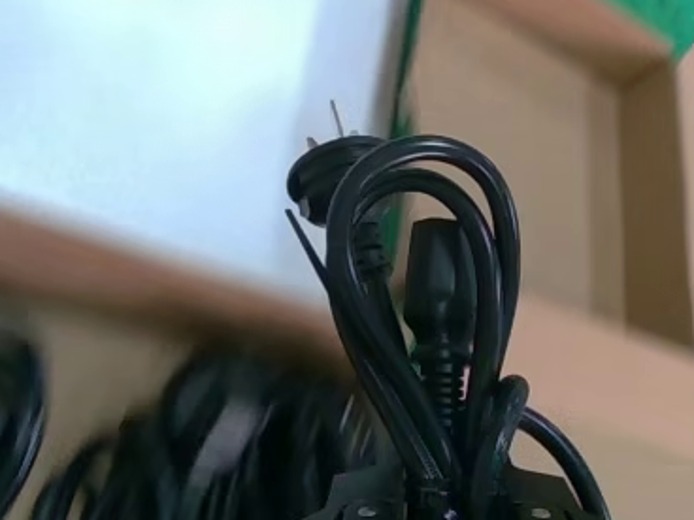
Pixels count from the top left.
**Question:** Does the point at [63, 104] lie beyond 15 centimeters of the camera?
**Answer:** Yep

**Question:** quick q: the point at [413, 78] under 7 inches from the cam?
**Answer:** Nope

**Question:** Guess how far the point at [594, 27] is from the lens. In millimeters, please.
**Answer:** It's roughly 498 millimeters from the lens.

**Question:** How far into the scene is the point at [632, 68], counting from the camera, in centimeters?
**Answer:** The camera is 52.7 centimeters from the point at [632, 68].

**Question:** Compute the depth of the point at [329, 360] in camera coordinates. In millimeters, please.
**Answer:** 326 millimeters or so.

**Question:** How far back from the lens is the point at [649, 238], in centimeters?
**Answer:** Around 47.8 centimeters.

